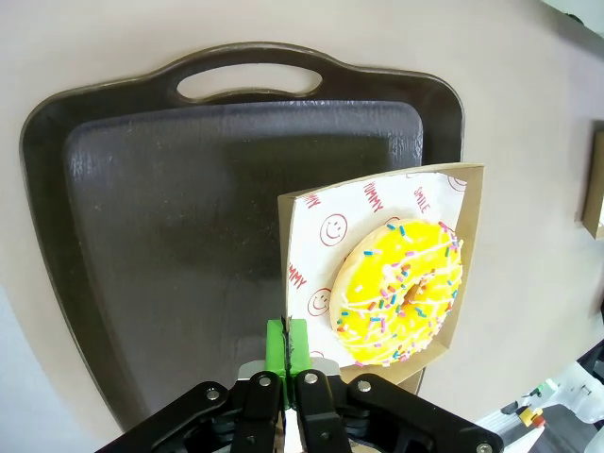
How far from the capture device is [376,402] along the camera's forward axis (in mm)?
90

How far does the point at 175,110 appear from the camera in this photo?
192 millimetres

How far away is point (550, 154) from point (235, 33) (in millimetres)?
331

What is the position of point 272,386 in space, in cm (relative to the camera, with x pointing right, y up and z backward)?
(-0.7, -4.8, -9.9)

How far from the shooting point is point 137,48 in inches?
6.80

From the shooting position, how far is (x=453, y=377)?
374 millimetres

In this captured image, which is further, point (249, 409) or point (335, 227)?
point (335, 227)

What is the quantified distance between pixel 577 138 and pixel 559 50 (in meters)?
0.108

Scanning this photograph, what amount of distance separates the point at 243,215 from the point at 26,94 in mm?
174

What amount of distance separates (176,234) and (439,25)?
0.250 metres

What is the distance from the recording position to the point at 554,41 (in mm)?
243

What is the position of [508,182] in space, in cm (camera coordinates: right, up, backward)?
(20.4, 4.9, -28.4)

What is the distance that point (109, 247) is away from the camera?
0.688ft

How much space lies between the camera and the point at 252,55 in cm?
16.3

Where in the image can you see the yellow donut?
(401,292)

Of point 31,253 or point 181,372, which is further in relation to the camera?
point 181,372

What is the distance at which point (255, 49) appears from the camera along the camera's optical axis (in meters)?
0.159
